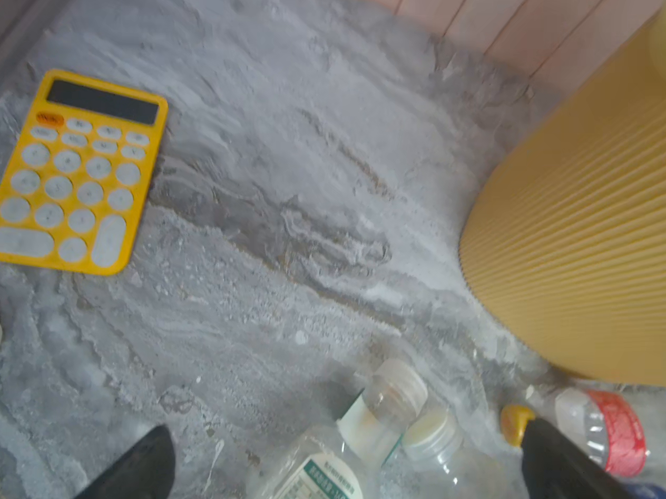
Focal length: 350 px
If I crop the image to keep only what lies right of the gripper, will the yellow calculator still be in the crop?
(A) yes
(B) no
(B)
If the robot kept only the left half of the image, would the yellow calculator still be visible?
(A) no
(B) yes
(B)
